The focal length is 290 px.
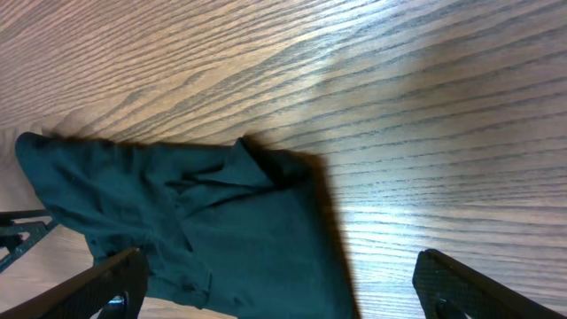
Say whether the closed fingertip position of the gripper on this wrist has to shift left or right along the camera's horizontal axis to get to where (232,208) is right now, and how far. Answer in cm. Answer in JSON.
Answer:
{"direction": "left", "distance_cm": 3.8}

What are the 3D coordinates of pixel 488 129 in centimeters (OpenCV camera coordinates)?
(11.6, -1.6, 15.8)

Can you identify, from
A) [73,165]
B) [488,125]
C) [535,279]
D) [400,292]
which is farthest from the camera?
[73,165]

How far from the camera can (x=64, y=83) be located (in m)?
0.285

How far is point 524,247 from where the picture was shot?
176 millimetres

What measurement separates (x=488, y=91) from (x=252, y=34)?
0.466 feet

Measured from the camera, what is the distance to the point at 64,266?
19.21 inches

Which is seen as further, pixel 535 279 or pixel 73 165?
pixel 73 165

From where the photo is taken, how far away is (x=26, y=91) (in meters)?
0.318

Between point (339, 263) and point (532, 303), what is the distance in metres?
0.185

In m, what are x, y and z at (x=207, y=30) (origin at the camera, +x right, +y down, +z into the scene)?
(-0.051, -0.090, 0.200)

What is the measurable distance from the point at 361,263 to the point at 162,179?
0.606 ft

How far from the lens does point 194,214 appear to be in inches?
9.69

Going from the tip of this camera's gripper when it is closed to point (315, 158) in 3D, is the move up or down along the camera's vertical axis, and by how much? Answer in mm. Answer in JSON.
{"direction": "up", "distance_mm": 35}

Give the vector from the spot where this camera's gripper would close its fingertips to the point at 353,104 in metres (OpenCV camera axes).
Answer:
(0.046, -0.069, 0.087)

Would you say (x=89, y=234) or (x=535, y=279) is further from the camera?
(x=89, y=234)

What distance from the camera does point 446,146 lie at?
0.559 ft

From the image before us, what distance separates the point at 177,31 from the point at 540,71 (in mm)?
221

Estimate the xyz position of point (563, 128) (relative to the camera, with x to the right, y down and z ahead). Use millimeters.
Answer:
(144, -15, 145)

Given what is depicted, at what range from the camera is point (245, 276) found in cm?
25.0

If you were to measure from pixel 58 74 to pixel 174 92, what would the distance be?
5.71 inches

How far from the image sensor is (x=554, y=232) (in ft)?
0.546

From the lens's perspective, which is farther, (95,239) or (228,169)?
(95,239)

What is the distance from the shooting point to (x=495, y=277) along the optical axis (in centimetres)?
19.2

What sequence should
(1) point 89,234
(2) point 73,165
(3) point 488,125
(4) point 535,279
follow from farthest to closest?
(1) point 89,234 > (2) point 73,165 > (4) point 535,279 > (3) point 488,125

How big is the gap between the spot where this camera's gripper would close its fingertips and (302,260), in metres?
0.141

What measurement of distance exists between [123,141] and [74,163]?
0.055 meters
